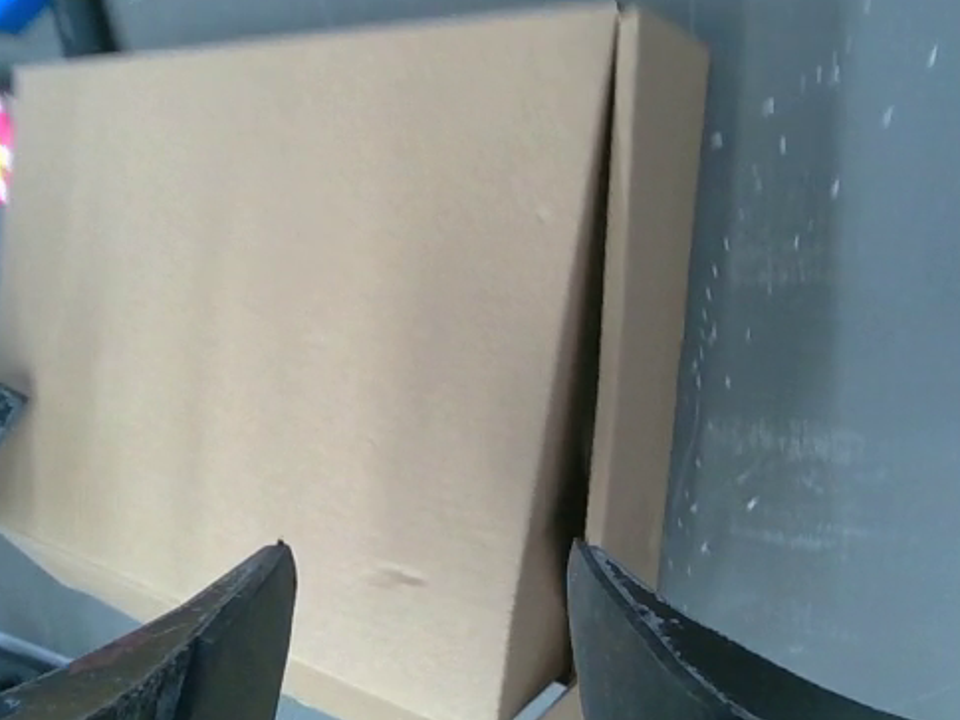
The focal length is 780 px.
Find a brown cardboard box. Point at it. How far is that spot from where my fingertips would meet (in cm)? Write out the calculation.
Where the fingertips would meet: at (430, 558), depth ≈ 14.9 cm
Brown cardboard box: at (302, 296), depth ≈ 22.5 cm
Ahead = object depth - fingertip depth = 22.5 - 14.9 = 7.6 cm
Right of the fingertips ≈ -3.9 cm
Down from the fingertips ≈ -6.5 cm
Straight-line distance = √(ahead² + right² + down²) = √(7.6² + (-3.9)² + (-6.5)²) = 10.7 cm
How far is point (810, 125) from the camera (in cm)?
21.3
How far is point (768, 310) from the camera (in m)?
0.231
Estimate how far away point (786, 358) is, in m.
0.231
